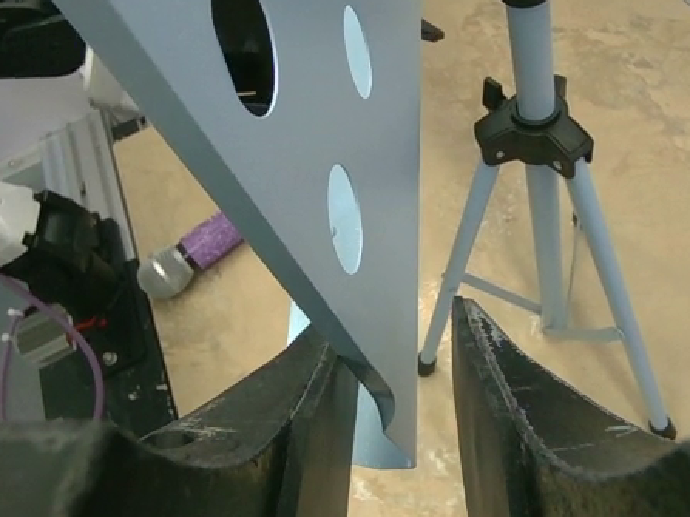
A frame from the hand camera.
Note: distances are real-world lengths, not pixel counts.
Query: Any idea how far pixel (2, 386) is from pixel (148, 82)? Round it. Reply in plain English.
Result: It comes to 78 cm.
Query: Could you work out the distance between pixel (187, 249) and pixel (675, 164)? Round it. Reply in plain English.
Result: Roughly 51 cm.
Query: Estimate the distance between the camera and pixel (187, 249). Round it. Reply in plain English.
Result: Estimated at 73 cm.
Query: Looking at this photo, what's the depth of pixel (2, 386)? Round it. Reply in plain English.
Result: It's about 76 cm away.
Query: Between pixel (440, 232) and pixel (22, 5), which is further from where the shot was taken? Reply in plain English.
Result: The more distant is pixel (440, 232).
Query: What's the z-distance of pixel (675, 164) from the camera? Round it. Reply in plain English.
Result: The depth is 64 cm.
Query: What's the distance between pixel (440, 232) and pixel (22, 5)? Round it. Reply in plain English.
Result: Somewhere around 43 cm.
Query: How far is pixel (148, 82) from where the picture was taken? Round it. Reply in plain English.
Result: That's 7 cm.
